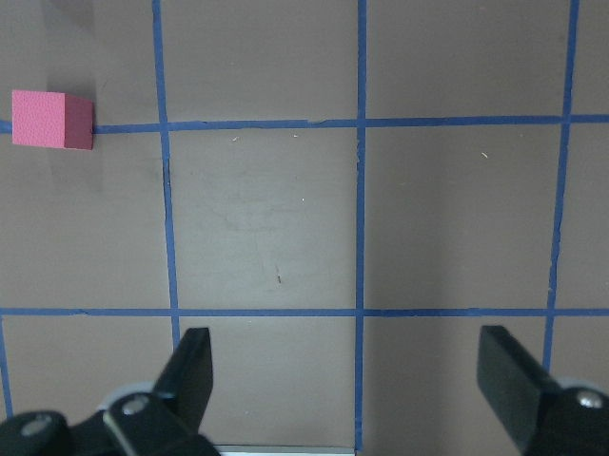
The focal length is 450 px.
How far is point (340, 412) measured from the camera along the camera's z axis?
593 millimetres

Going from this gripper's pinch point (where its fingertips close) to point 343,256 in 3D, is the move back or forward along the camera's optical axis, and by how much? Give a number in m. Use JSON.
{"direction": "forward", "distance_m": 0.400}

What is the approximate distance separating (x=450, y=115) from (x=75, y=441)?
1.688 feet

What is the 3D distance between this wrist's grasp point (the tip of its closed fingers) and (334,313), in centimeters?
41.9

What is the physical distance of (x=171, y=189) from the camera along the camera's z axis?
21.82 inches

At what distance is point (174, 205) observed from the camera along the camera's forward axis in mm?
557

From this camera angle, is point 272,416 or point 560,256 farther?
point 272,416

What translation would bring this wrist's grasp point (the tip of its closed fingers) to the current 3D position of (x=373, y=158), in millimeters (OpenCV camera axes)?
(63, -121, 380)

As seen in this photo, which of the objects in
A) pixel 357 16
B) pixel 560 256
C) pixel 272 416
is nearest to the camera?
pixel 357 16

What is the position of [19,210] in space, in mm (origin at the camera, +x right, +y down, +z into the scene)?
(-373, -20, 566)

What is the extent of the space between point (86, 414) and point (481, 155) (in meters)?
0.621

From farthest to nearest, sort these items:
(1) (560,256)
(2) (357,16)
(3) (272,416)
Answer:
1. (3) (272,416)
2. (1) (560,256)
3. (2) (357,16)

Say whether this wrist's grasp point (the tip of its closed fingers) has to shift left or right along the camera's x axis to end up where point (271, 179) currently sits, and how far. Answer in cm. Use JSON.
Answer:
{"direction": "left", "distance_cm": 6.1}

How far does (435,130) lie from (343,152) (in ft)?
0.370

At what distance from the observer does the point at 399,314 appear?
1.864 ft

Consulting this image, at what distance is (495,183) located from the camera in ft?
1.766

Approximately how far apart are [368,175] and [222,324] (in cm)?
26.8

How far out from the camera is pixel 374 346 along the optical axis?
57.6cm

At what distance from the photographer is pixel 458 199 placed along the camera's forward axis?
0.543 meters

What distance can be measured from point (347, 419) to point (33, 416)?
55.5 centimetres

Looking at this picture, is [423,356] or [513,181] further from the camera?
[423,356]

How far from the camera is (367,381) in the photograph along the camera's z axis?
58.4 cm

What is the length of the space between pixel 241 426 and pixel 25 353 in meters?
0.307

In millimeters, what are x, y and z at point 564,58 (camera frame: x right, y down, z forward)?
(292, -195, 513)

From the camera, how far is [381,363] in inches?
22.81

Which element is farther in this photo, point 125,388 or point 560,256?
point 125,388

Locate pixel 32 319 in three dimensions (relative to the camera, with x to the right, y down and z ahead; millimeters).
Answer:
(-371, 124, 589)
